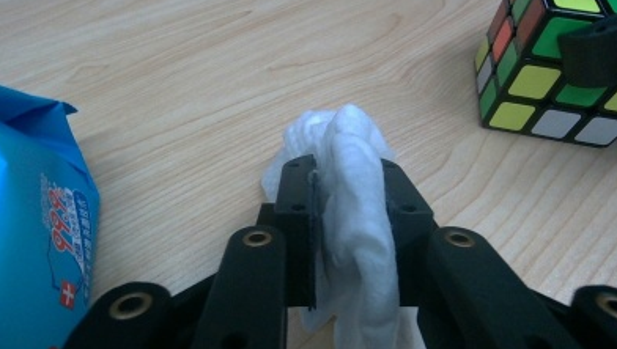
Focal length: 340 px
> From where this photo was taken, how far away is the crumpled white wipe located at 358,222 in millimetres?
Close to 70 mm.
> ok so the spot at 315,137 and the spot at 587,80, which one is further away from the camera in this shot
That would be the spot at 587,80.
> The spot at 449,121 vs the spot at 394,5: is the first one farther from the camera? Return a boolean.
false
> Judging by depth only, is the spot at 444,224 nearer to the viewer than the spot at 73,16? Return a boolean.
true
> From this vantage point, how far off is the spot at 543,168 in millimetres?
The depth is 147 mm.
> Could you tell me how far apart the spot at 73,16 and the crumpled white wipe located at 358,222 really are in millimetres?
About 238 mm.
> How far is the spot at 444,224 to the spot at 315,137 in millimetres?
roughly 65 mm
